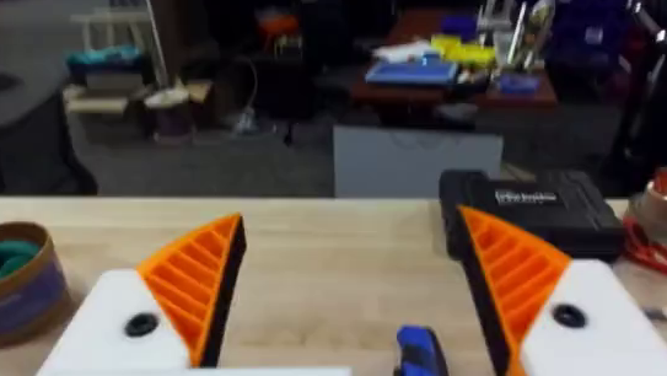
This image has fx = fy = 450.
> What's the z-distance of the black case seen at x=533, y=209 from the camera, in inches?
24.2 inches
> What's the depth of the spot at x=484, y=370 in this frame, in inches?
18.7 inches
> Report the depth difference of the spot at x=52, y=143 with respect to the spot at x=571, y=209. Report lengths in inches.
33.6 inches
